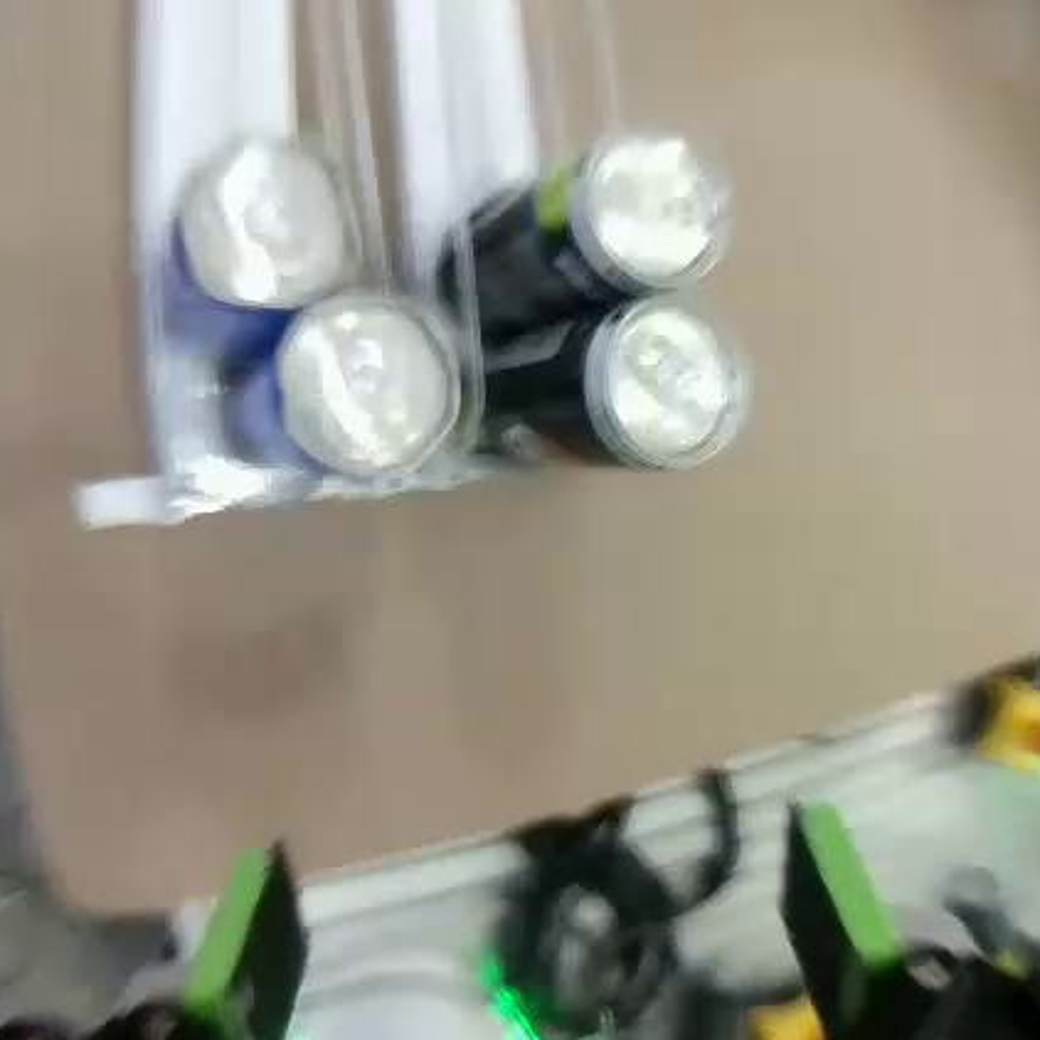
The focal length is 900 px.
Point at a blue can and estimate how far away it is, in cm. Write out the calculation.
Location: (361, 378)
Edge pixels: (342, 294), (342, 474)
Apparent size = 474 − 294 = 180 px
Actual size ≈ 4.9 cm
Distance from the camera = focal length × actual size ÷ apparent size = 900 × 4.9 ÷ 180 = 24.5 cm
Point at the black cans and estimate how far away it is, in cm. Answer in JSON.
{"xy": [661, 373], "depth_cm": 27.5}
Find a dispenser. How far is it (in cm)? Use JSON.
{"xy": [220, 48], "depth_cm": 33.7}
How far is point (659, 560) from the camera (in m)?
0.451
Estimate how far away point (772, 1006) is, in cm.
67.1
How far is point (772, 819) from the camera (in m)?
0.668
